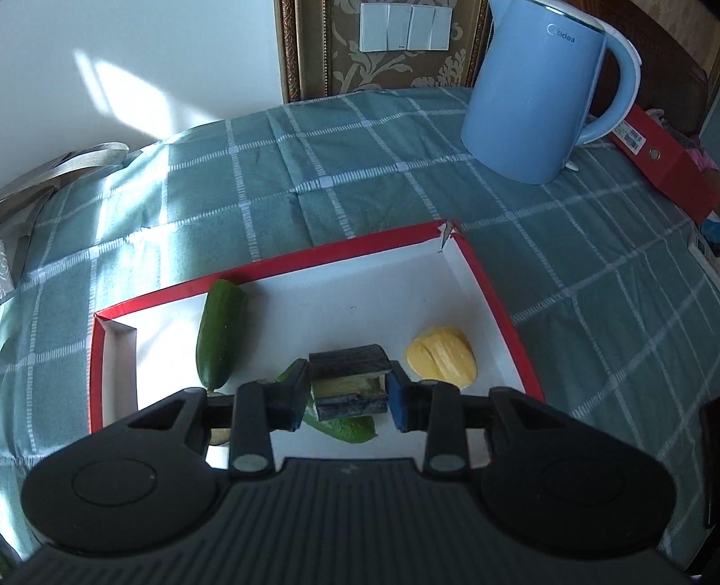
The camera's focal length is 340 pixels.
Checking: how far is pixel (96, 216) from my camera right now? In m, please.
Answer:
0.320 metres.
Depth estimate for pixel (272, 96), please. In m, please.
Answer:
0.527 metres.
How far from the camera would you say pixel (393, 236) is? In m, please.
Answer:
0.272 metres.
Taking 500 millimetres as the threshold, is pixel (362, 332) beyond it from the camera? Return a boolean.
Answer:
False
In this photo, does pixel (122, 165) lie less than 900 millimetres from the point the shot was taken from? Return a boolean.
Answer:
True
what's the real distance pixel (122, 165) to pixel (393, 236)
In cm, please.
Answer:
39.1 centimetres.
